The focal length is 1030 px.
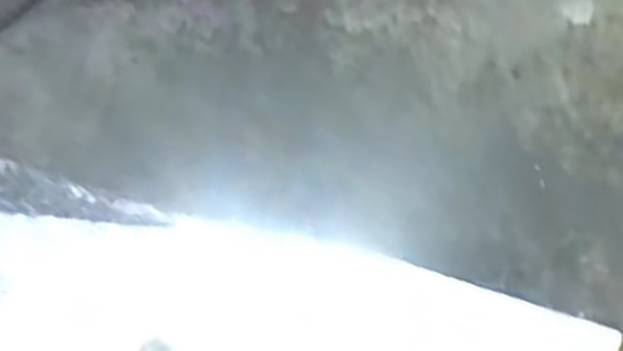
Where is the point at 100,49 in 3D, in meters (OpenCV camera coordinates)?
(-0.049, -0.029, 0.245)

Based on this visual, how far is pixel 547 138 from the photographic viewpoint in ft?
0.738

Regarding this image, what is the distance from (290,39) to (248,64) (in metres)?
0.011

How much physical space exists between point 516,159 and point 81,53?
0.341 ft

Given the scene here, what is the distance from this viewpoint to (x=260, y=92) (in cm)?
23.7

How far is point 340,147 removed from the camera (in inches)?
9.00

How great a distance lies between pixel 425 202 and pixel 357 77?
3.4cm

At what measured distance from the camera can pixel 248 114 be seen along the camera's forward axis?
23.5cm

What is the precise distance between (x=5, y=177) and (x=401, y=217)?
0.268ft

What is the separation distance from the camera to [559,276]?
0.704ft

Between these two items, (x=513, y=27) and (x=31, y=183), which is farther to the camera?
(x=513, y=27)

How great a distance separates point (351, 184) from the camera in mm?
225

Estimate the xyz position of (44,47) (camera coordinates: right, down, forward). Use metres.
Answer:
(-0.062, -0.030, 0.248)

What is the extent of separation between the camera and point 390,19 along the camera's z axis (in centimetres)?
24.0

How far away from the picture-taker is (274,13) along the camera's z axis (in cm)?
24.3

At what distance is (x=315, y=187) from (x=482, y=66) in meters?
0.048

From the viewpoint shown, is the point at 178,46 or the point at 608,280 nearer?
the point at 608,280

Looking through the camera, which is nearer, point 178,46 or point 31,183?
point 31,183

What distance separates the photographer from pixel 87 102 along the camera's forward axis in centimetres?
24.2

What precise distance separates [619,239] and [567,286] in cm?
1.5

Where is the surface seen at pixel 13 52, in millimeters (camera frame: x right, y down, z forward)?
(-69, -29, 248)
